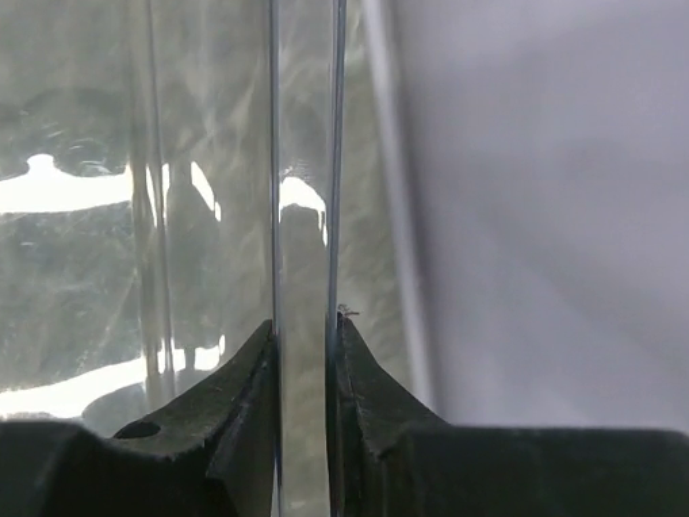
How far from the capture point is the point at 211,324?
240mm

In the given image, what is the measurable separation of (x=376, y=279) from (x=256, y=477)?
18.2 cm

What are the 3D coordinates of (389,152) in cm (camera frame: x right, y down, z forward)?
(2.1, -5.0, 25.3)

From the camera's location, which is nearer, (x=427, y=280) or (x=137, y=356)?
(x=137, y=356)

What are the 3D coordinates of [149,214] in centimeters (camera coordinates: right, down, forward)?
(-8.3, -1.9, 22.3)

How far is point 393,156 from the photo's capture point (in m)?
0.254

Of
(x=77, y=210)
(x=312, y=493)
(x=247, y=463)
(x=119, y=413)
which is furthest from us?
(x=312, y=493)

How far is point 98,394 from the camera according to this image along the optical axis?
0.752 feet

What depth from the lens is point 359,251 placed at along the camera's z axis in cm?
25.6

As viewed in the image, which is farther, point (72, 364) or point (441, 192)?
point (441, 192)

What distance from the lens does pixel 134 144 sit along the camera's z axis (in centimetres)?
21.6

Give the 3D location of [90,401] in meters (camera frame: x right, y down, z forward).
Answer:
(-0.112, 0.063, 0.229)

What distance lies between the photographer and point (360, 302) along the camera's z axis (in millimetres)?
261

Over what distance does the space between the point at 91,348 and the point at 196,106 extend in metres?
0.113

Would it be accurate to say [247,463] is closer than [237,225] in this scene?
Yes

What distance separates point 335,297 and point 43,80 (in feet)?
0.490

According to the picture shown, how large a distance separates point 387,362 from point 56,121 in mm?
186

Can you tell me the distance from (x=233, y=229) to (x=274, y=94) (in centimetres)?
6.1

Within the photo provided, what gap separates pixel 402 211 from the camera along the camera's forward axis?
0.855 feet

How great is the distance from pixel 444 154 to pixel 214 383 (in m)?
0.179

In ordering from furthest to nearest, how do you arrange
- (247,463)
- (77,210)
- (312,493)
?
1. (312,493)
2. (77,210)
3. (247,463)

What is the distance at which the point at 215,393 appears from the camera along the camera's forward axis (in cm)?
9.1

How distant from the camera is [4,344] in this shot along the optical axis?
0.701 feet
